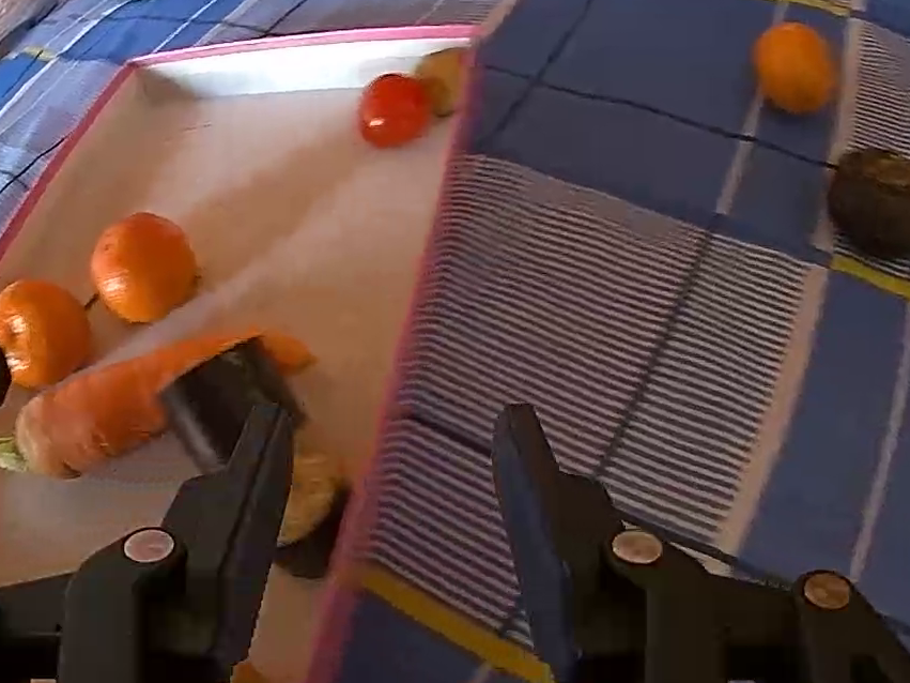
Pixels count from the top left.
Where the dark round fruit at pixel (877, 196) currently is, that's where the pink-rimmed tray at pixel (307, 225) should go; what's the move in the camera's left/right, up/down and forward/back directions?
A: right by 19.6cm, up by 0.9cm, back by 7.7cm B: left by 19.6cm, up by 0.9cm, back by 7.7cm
A
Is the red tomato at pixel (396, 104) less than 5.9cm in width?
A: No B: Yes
B
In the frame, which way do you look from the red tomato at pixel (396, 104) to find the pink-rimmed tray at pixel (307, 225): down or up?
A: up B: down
B
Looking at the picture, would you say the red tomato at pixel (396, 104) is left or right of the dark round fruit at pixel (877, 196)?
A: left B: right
A
